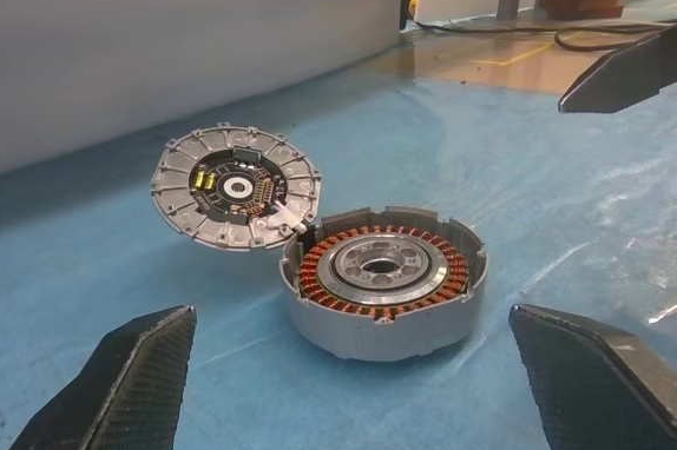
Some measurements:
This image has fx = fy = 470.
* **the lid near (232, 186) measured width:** 8.8 cm
